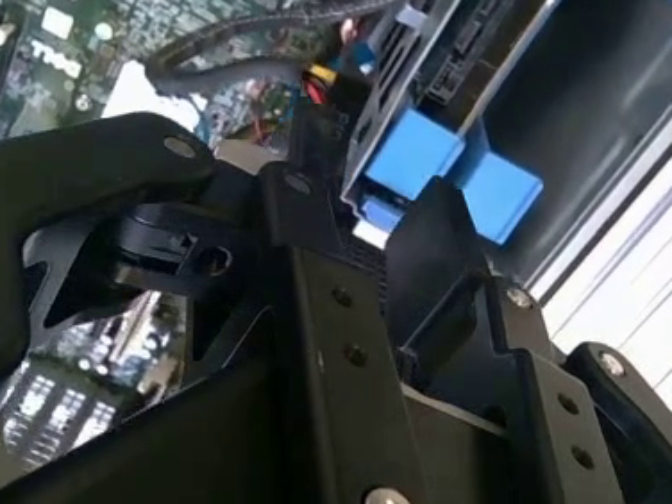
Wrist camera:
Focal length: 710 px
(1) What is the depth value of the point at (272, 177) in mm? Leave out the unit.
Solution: 118
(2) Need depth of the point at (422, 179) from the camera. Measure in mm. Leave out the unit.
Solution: 222
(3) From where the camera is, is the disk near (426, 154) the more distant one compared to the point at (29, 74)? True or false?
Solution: False
